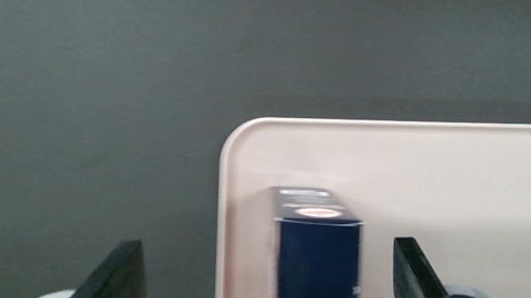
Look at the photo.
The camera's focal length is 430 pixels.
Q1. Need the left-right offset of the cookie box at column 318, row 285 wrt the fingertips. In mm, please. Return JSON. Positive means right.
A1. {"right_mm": 22}

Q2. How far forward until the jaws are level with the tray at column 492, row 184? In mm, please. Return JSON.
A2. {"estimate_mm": 169}

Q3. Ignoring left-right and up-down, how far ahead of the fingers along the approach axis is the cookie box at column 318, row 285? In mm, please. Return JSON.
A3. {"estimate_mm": 18}

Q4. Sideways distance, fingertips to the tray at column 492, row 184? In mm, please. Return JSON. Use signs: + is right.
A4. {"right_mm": 168}

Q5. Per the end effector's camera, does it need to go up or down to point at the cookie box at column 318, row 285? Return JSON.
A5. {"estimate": "down"}

